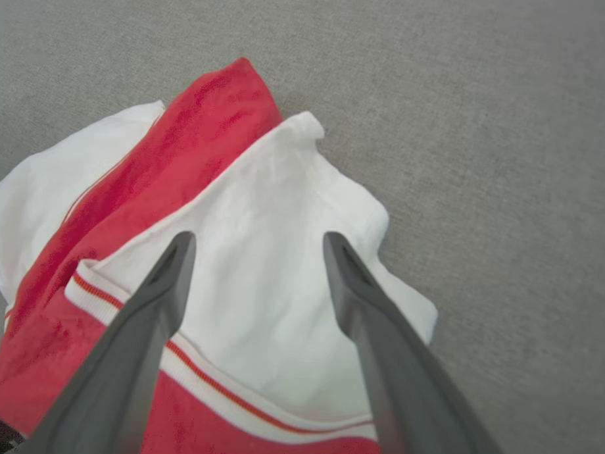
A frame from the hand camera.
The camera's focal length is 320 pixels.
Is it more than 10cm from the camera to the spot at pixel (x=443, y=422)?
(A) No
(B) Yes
A
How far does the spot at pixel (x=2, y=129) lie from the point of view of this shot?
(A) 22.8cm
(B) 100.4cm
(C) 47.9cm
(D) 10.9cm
A
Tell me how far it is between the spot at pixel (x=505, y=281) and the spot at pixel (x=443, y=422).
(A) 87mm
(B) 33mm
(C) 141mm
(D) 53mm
C
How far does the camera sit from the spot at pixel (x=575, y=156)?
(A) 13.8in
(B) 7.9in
B
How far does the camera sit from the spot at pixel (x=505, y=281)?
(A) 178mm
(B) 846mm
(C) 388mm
A
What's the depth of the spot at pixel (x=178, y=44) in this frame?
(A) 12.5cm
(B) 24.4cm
B
